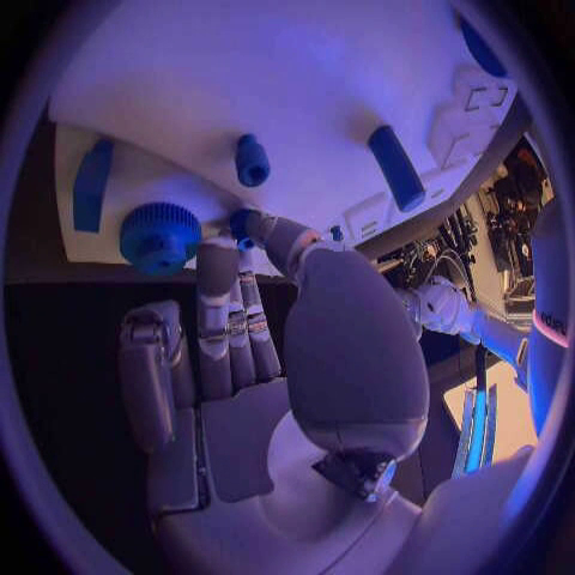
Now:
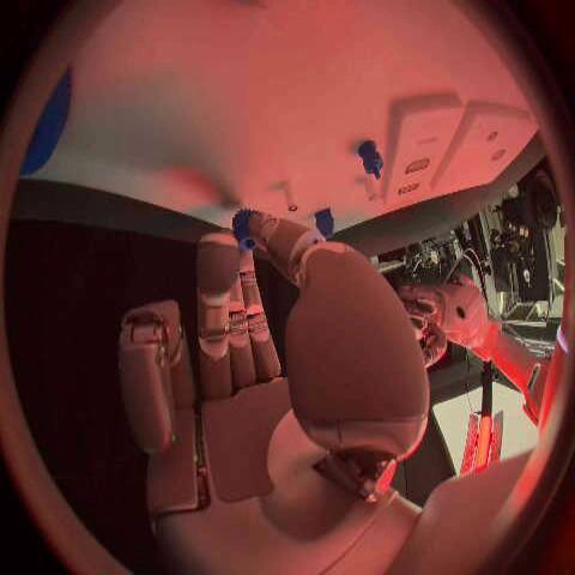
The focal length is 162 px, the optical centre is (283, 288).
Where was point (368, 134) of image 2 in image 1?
[333, 224]
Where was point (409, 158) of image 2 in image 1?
[361, 225]
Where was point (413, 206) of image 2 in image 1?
[382, 233]
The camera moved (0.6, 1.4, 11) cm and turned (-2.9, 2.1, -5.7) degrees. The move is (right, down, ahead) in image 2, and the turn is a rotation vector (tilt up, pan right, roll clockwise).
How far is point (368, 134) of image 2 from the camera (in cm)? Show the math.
In image 1: (333, 224)
Lens distortion: too large to triangulate
Depth by eye ≈ 8.0 cm
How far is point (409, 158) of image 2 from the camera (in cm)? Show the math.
In image 1: (361, 225)
Lens distortion: too large to triangulate
Depth by eye ≈ 8.9 cm
